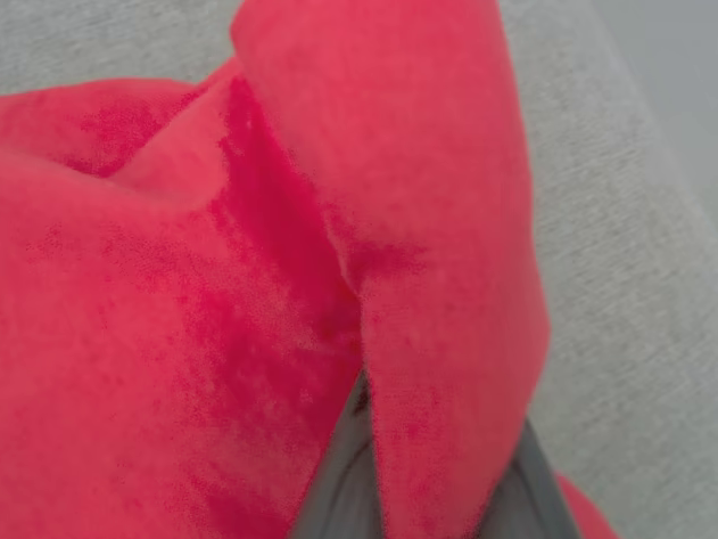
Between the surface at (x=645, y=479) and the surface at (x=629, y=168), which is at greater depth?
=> the surface at (x=629, y=168)
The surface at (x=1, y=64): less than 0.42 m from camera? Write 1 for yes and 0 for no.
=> 1
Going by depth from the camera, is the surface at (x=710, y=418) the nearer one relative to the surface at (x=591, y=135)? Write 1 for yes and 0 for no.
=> 1
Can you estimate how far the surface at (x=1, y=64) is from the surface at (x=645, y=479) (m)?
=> 0.232 m
